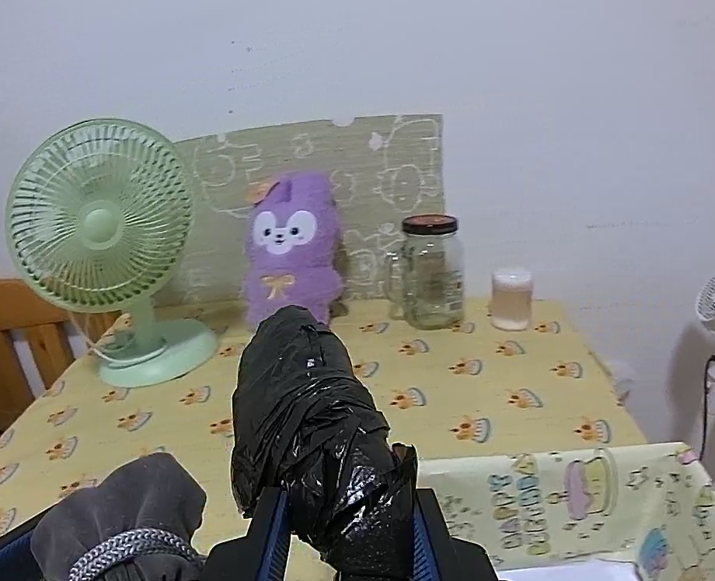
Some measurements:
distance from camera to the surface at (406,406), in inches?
18.2
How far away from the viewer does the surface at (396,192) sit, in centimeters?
70.0
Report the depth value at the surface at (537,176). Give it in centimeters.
67.2
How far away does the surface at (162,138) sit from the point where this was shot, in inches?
18.3
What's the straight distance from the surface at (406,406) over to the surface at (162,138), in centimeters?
37.8
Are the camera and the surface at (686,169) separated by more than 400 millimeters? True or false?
True.
